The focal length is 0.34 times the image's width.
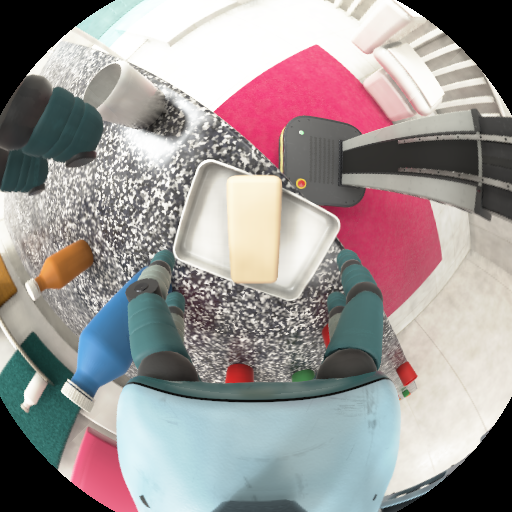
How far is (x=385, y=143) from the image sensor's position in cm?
35.9

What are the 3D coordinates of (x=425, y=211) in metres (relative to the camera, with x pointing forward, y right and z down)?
(0.961, 1.431, -0.376)

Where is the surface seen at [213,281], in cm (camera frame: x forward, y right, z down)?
(25.2, -6.3, 3.8)

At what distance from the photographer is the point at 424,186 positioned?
10.12 inches

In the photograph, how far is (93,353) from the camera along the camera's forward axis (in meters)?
0.094

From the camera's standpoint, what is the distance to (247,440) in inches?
0.70

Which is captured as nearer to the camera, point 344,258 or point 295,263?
point 344,258

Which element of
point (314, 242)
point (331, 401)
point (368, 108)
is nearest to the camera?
point (331, 401)

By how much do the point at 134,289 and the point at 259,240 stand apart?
0.130m

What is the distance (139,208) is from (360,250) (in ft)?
4.193

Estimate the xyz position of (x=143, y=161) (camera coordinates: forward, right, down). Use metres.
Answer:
(0.180, -0.152, -0.127)

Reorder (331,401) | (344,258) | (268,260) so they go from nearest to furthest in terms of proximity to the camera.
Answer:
(331,401)
(344,258)
(268,260)

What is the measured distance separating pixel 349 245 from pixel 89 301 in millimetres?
1333

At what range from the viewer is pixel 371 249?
110.0 centimetres

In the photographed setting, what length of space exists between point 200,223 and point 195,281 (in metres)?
0.091

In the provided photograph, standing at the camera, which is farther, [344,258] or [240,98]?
[240,98]

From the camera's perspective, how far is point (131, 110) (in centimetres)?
10.7

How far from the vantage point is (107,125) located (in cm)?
14.7

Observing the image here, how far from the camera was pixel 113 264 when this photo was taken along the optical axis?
0.792 ft

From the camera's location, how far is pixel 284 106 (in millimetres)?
743

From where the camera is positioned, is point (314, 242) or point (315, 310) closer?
point (314, 242)

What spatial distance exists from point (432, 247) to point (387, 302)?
0.730 m

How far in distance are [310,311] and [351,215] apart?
96.5cm
